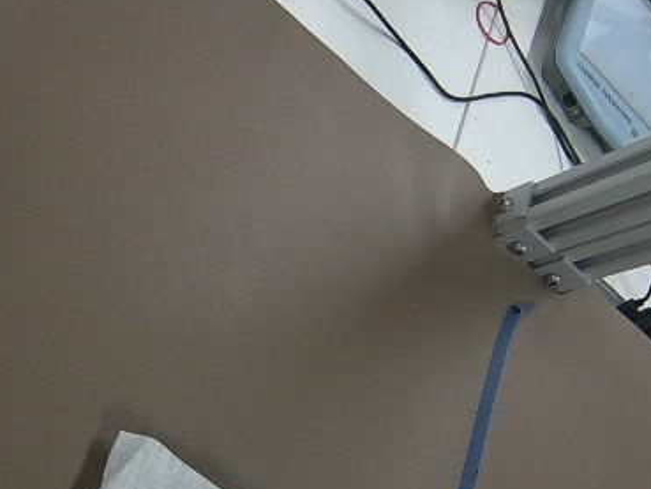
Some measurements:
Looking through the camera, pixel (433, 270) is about 45.0 centimetres away.
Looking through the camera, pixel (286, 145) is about 40.9 centimetres away.
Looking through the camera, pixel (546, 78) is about 78.0 centimetres away.
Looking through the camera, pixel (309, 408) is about 37.1 centimetres away.
